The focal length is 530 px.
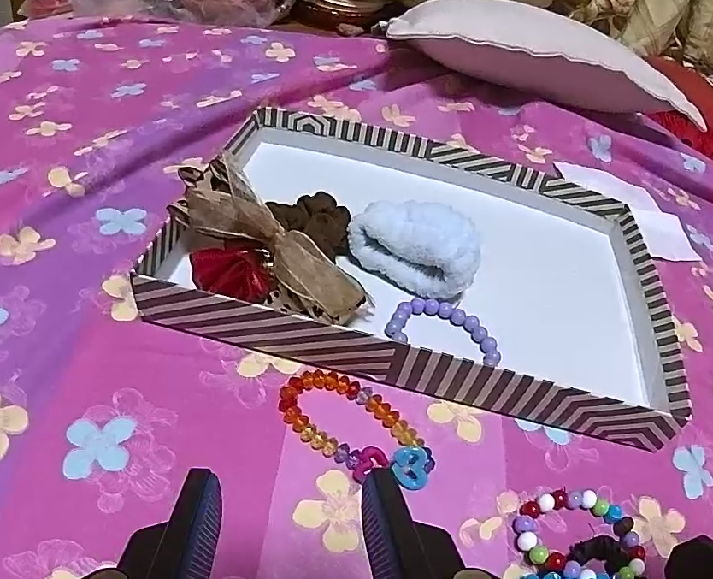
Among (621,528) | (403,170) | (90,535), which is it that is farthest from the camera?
(403,170)

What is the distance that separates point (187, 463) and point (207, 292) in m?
0.09

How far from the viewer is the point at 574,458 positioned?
0.27 meters

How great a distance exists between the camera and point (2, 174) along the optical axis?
0.38 metres

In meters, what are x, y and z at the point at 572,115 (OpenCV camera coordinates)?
(0.265, -0.215, 0.580)

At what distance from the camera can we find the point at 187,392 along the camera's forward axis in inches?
10.27

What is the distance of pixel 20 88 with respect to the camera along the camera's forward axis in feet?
1.66

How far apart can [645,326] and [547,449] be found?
139 mm

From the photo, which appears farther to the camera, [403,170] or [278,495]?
[403,170]

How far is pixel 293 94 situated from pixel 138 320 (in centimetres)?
32.3

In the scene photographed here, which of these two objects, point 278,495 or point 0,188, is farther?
point 0,188

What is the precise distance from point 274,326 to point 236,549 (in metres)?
0.11

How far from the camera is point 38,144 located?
0.42 metres

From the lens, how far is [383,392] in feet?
0.92

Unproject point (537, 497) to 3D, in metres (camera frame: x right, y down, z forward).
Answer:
(0.097, 0.105, 0.248)

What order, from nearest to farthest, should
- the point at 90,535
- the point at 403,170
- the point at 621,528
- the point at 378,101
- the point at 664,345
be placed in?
the point at 90,535 → the point at 621,528 → the point at 664,345 → the point at 403,170 → the point at 378,101

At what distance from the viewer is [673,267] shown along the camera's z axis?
0.43m

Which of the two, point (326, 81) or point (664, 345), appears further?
point (326, 81)

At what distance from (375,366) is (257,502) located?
3.66 inches

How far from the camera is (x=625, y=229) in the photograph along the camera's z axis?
0.41m

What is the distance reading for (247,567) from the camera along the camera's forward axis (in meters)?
0.20

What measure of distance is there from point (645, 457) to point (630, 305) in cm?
13.1

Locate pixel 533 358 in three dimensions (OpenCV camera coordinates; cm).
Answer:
(11.2, 4.1, 31.4)
